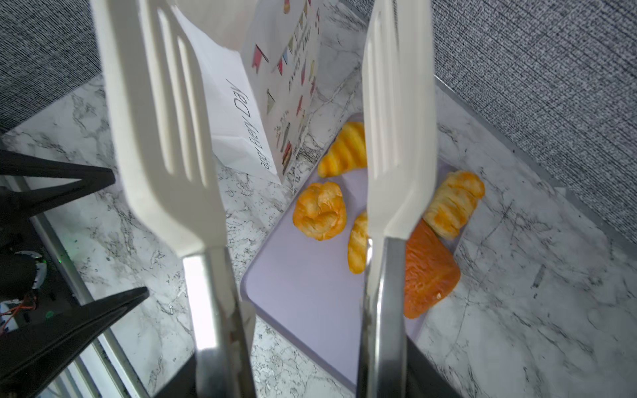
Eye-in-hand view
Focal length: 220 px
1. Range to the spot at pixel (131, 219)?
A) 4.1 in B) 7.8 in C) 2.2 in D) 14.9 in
D)
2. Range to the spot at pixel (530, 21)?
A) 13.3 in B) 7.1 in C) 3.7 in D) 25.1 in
A)
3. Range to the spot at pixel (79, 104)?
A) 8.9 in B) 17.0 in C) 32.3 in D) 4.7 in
B)
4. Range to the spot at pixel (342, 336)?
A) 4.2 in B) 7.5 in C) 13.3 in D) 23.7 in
C)
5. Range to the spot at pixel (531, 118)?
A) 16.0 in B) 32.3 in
A)
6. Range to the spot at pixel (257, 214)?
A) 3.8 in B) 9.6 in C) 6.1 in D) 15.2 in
D)
